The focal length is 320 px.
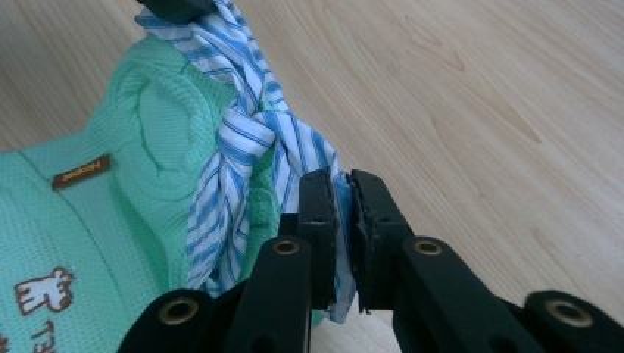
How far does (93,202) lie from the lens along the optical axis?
0.172 m

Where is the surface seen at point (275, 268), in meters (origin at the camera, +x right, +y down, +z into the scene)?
(-0.007, 0.018, 0.063)

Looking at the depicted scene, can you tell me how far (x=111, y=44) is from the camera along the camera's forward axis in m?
0.210

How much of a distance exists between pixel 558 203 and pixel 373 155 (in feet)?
0.397

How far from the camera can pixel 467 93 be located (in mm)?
223

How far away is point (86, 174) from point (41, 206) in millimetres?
26

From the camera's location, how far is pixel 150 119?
0.471ft

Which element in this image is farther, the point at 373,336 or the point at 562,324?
the point at 373,336

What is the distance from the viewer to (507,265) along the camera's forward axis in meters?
0.182

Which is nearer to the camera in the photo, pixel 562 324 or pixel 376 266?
pixel 562 324

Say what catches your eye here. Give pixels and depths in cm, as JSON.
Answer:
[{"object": "strap", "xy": [295, 158], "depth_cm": 9.4}]

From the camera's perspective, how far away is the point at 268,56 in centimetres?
21.8

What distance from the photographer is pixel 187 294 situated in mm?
60

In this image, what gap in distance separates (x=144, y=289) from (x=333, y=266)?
126 millimetres

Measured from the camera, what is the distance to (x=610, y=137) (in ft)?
0.726

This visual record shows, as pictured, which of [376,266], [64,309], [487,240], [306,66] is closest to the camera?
[376,266]

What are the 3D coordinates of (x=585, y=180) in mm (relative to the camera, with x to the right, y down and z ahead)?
(179, 3, 207)

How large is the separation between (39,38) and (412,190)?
0.847ft
